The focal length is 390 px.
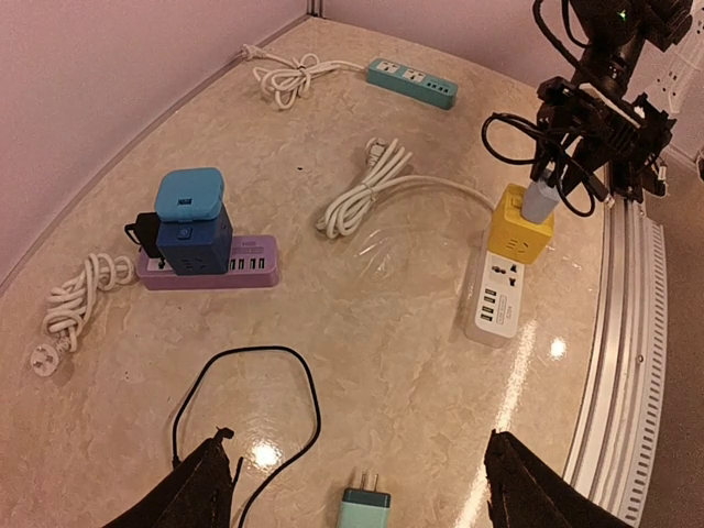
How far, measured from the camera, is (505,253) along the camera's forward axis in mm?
420

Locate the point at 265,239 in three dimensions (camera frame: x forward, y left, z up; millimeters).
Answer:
(413, 95, 28)

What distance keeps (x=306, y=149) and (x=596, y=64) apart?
391mm

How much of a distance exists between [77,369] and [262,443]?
0.743ft

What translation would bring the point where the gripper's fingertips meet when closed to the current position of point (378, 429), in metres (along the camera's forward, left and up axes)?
(0.252, -0.023, -0.105)

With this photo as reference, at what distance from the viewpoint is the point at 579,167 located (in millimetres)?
317

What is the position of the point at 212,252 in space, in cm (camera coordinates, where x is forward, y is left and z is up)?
(34.8, 13.1, 1.2)

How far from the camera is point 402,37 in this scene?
0.831 metres

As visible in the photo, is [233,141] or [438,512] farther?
[233,141]

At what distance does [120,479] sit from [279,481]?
0.534ft

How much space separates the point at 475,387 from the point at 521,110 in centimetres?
53.4

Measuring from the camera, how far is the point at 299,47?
2.316ft

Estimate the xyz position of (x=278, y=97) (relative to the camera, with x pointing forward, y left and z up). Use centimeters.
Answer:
(55.6, 11.5, 25.8)

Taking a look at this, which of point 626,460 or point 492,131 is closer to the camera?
point 626,460

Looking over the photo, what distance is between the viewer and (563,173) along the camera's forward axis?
1.104 feet

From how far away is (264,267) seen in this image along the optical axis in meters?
0.395

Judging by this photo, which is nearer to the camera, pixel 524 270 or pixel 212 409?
pixel 212 409

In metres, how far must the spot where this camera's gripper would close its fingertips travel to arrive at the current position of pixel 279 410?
0.278

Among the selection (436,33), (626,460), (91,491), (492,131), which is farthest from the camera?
(436,33)

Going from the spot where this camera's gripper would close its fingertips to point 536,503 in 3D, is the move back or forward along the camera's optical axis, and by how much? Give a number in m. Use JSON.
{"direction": "back", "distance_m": 0.032}

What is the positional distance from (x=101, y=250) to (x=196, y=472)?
45.8 centimetres

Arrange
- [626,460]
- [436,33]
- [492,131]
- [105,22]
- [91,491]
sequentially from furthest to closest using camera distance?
[436,33] > [492,131] > [105,22] > [626,460] > [91,491]

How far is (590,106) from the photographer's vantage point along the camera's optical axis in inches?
10.65

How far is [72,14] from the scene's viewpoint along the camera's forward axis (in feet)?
1.091

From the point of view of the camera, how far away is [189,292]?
406mm

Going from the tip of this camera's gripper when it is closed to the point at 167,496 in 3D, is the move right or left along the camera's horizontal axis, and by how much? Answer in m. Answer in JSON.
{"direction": "left", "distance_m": 0.039}

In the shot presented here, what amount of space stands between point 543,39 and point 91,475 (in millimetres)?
1042
